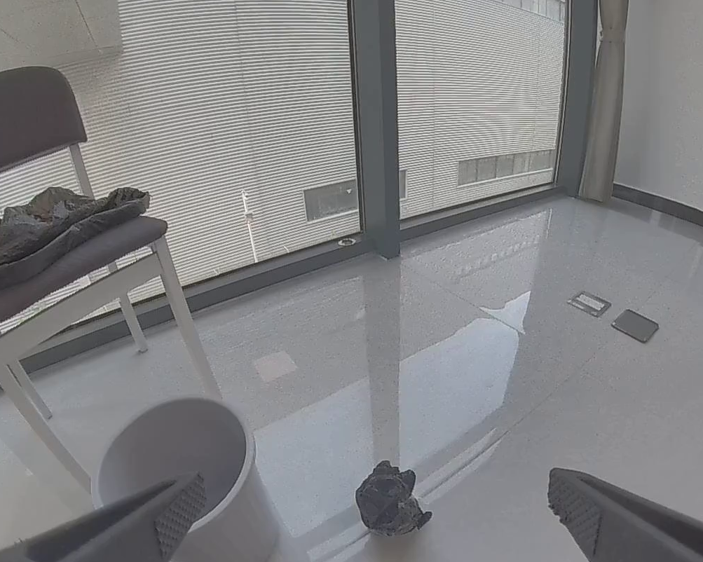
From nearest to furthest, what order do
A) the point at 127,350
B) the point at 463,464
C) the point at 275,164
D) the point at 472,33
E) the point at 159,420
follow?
the point at 159,420 < the point at 463,464 < the point at 127,350 < the point at 275,164 < the point at 472,33

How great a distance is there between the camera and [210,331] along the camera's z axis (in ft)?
3.468

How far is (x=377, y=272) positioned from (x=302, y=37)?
850 millimetres

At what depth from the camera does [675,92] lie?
1.504 metres

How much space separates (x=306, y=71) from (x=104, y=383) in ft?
3.749

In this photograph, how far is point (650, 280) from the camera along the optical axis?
1124mm

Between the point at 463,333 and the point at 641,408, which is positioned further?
the point at 463,333

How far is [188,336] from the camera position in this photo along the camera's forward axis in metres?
0.715

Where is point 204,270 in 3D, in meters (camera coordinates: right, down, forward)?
(-0.505, -0.037, 1.202)

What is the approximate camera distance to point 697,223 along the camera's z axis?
1617 mm

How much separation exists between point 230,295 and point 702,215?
100.79 inches

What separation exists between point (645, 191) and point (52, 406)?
3025mm

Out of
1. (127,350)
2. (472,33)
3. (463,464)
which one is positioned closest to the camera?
(463,464)

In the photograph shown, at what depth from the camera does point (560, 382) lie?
30.20 inches

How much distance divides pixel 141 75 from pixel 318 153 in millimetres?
631

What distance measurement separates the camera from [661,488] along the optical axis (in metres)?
0.481

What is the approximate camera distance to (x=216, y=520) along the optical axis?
346 mm

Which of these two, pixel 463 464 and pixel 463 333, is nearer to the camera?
pixel 463 464

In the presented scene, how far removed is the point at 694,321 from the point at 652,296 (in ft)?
0.578

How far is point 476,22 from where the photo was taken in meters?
1.369

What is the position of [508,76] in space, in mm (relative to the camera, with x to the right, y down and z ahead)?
(774, -1036, 1591)

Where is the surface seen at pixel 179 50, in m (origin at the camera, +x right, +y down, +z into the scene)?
(-0.508, -0.672, 0.906)

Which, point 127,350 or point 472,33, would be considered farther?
point 472,33
